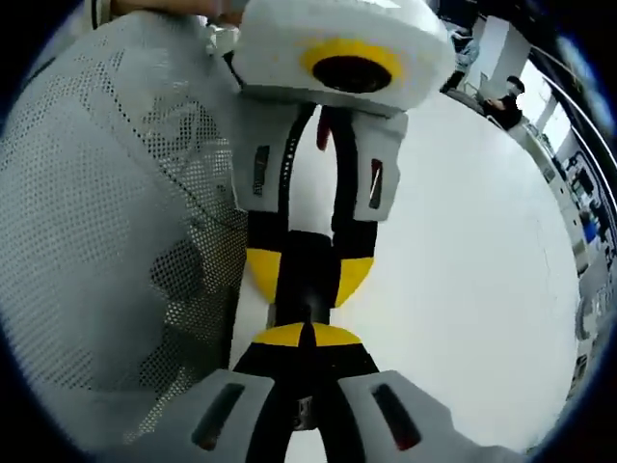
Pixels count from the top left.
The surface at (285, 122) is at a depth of 89 mm.
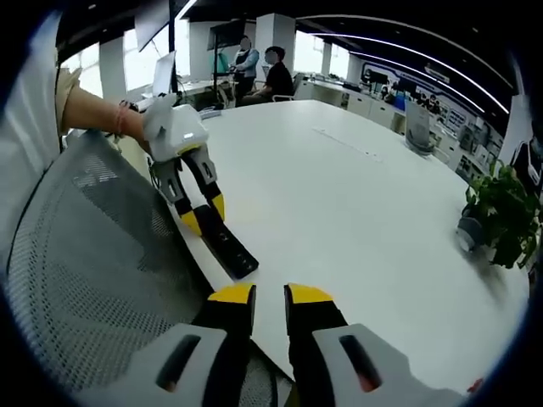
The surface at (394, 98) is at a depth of 2207 mm.
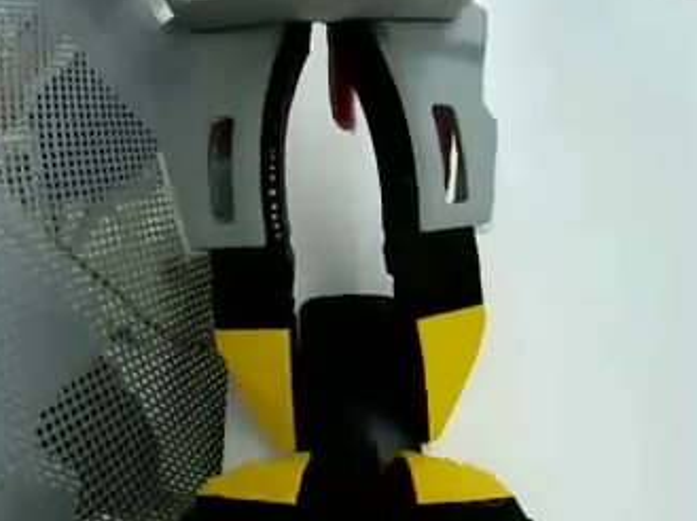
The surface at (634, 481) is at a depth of 127 mm.
